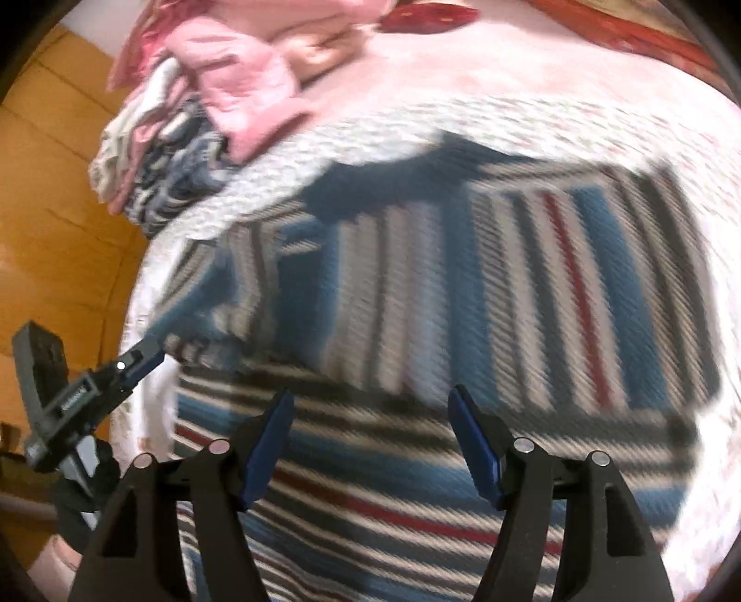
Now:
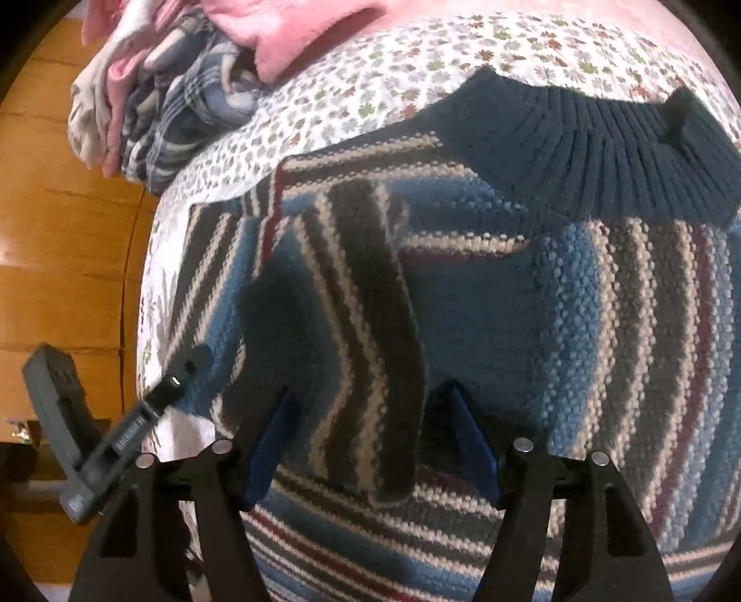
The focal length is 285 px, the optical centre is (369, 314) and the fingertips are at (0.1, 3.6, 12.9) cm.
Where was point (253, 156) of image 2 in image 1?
[223, 213]
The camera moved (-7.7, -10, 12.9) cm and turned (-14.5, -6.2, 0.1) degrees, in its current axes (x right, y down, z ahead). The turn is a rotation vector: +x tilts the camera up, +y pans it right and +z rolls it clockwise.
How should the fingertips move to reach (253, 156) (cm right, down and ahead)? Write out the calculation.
In image 1: (223, 213)
Lens distortion: too large to triangulate
Depth ≈ 22.3 cm
Right of the camera ≈ -11.0 cm
Down from the camera ≈ -15.0 cm
From the fingertips = (right, down, depth) − fingertips = (-11.0, -15.0, 22.3) − (0.1, 3.6, 12.9) = (-11.1, -18.6, 9.4) cm
Between the fingers? no
